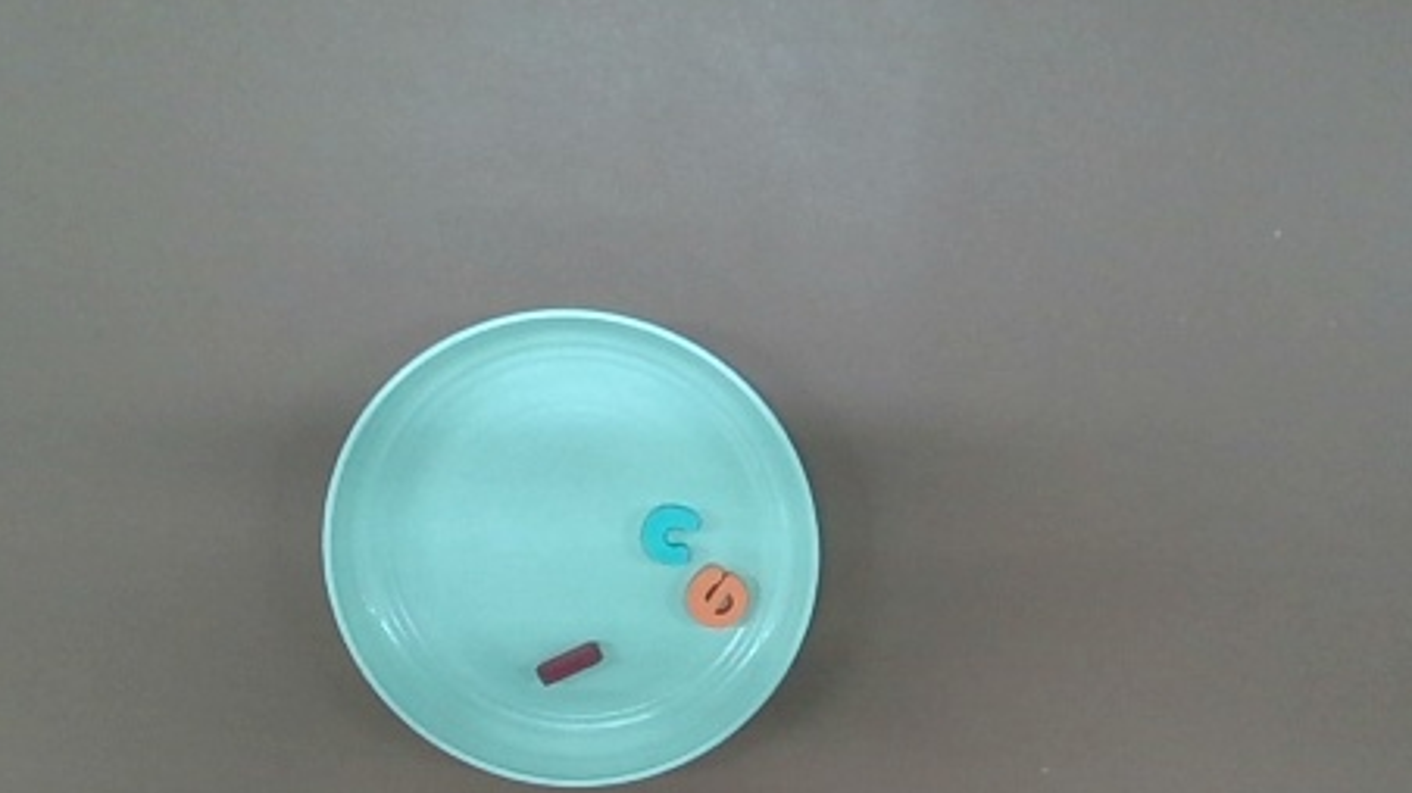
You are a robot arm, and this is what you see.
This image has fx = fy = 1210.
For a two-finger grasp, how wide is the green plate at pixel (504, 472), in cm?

about 19.7 cm

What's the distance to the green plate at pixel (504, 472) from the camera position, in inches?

about 19.5 in

